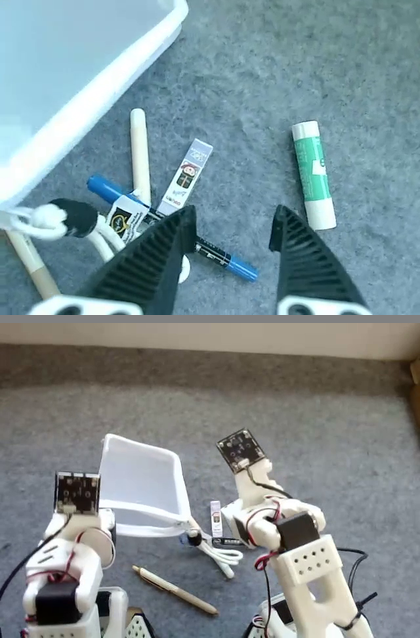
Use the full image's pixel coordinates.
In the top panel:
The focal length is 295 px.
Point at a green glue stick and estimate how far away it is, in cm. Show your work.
Pixel: (311, 175)
Endpoints: (303, 122), (323, 229)
Size in pixels = √((323 - 303)² + (229 - 122)²) = 109 px
Physical size ≈ 8.1 cm
Depth = focal length × physical size / size in pixels = 295 × 8.1 / 109 = 21.9 cm
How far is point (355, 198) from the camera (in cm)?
24.0
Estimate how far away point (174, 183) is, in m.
0.216
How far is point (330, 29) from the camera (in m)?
0.256
